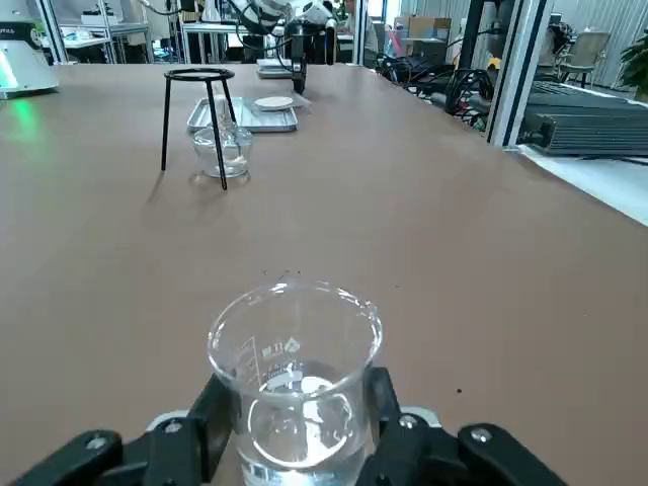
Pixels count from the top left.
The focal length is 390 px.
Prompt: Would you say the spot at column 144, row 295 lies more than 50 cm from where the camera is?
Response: no

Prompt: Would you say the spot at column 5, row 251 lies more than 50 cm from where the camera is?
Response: no

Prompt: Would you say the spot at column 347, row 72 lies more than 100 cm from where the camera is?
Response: yes

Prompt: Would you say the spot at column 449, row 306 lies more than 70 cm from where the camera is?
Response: no

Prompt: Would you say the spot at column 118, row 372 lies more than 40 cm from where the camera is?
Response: no

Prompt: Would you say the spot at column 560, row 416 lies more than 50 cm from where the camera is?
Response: no

